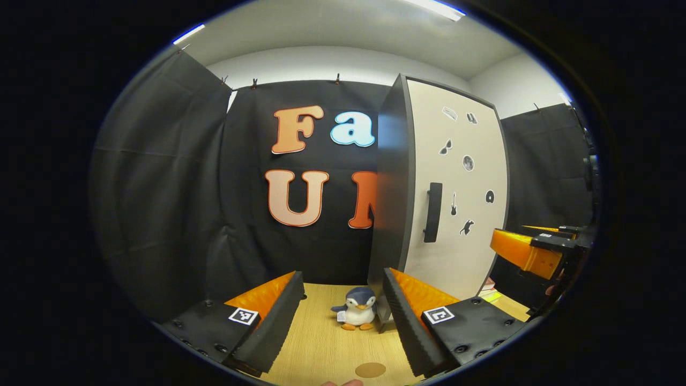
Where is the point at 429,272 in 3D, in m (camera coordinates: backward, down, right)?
(-0.349, 0.221, 0.220)

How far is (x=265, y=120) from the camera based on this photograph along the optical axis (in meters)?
0.808

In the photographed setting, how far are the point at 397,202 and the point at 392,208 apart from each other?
0.158 feet

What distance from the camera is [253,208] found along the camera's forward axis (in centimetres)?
81.7

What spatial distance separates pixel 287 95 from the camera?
824 mm

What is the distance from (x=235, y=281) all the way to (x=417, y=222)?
3.189ft

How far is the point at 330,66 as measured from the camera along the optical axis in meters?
0.859

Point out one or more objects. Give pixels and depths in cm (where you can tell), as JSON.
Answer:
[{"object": "bench", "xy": [321, 348]}, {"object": "toy penguin", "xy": [356, 313], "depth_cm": 44.5}, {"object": "round coaster", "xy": [370, 369]}]

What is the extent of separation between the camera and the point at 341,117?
837mm

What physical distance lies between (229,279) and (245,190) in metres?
0.572

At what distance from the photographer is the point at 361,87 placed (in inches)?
33.72

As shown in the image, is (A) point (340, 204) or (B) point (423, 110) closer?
(B) point (423, 110)

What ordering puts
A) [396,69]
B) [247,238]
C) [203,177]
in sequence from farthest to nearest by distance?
[396,69] > [247,238] > [203,177]

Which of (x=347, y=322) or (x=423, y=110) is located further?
(x=347, y=322)

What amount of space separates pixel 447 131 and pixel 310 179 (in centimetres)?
63.0

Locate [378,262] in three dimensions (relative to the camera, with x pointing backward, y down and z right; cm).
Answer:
(-54.3, 26.7, 12.7)

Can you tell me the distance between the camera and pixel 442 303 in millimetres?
75

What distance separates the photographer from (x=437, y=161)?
34.3 centimetres
